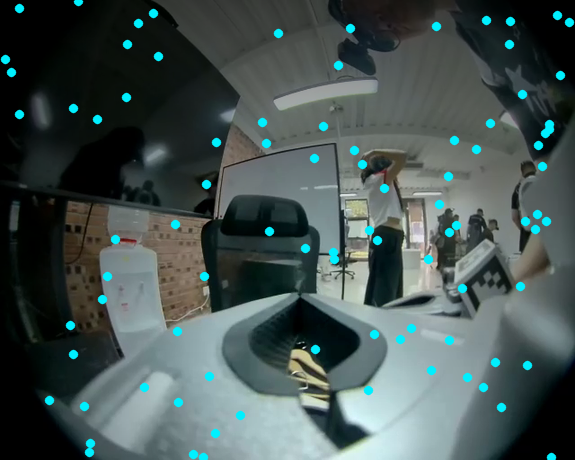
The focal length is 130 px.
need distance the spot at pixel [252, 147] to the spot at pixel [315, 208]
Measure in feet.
roughly 5.4 ft
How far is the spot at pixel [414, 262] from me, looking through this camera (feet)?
roughly 10.8 ft
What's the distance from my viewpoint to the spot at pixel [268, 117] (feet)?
roughly 6.0 ft
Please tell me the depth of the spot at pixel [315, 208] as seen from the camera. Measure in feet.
roughly 3.1 ft
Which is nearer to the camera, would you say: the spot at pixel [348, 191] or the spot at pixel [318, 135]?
the spot at pixel [318, 135]
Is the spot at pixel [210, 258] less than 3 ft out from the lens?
yep
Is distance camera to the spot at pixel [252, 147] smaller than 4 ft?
nope
